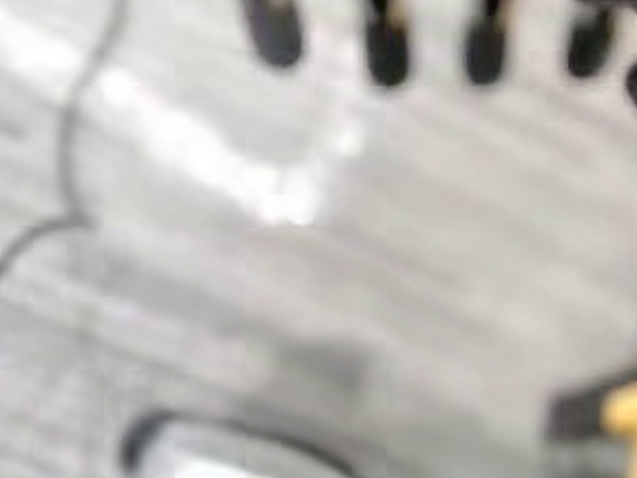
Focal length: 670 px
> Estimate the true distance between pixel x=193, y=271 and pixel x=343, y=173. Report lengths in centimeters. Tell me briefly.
Measured in 3D, the distance from pixel x=193, y=271 to pixel x=343, y=173 is 17.4 cm.
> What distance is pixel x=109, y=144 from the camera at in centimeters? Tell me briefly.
The camera is separated from pixel x=109, y=144 by 60.9 cm.
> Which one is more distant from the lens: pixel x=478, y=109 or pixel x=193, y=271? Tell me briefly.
Comparing pixel x=478, y=109 with pixel x=193, y=271, the object at greater depth is pixel x=478, y=109.
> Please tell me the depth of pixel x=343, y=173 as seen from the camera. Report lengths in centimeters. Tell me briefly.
Along the camera's viewing axis, pixel x=343, y=173 is 65.9 cm out.
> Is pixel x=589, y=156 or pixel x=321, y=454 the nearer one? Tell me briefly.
Between pixel x=589, y=156 and pixel x=321, y=454, the one more in the foreground is pixel x=321, y=454.
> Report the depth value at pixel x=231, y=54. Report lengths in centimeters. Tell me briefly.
Looking through the camera, pixel x=231, y=54 is about 67.5 cm away.
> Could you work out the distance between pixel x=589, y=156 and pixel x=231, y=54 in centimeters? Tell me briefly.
Pixel x=589, y=156 and pixel x=231, y=54 sit about 42.2 cm from each other.
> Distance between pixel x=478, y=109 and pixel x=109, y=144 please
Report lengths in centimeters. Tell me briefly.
distance from pixel x=478, y=109 to pixel x=109, y=144 is roughly 38.8 cm
